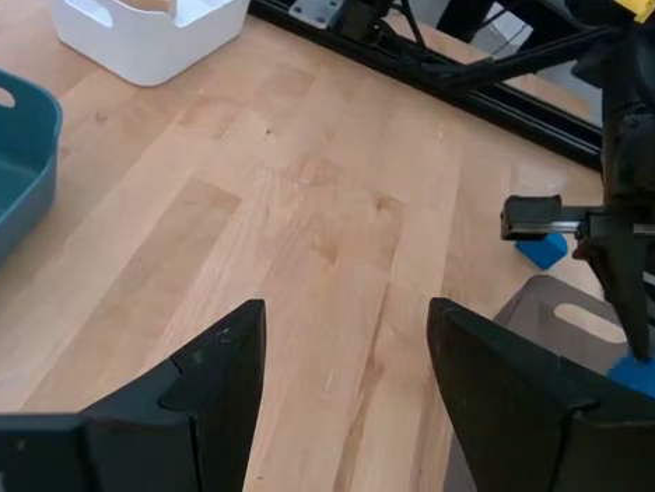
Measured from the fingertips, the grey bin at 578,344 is 12.3 in away.
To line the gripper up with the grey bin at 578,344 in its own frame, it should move 7.9 in to the right and 5.2 in down.
